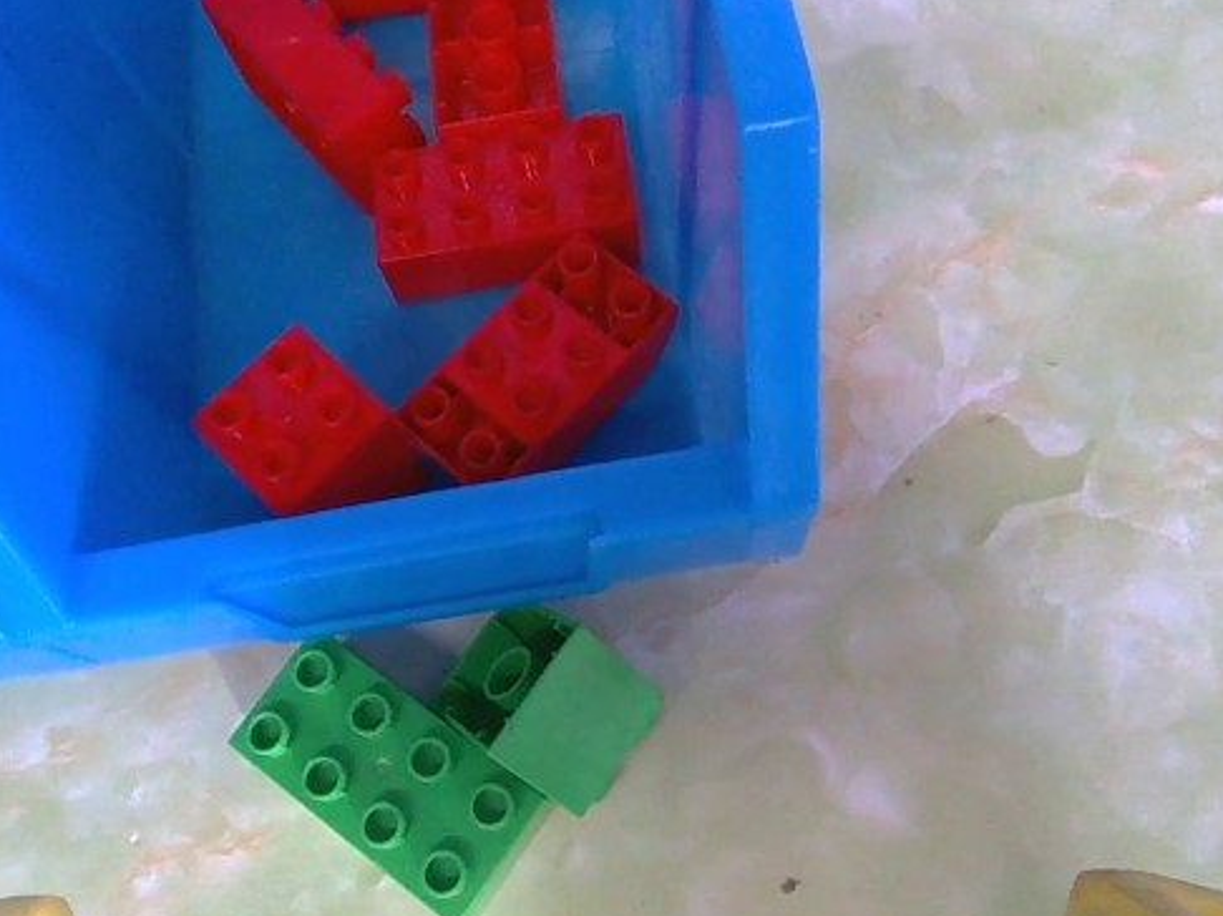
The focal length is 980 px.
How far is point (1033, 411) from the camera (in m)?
0.229
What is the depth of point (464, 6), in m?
0.255
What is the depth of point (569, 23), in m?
0.275
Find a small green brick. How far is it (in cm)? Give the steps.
Position in the image: (590, 705)
Opposite edges: (535, 786), (624, 661)
Apparent span = sqrt((624 - 535)**2 + (786 - 661)**2) = 153 px
Actual span ~ 3.1 cm
Distance from the camera = focal length * actual span / apparent span = 980 * 3.1 / 153 = 19.9 cm
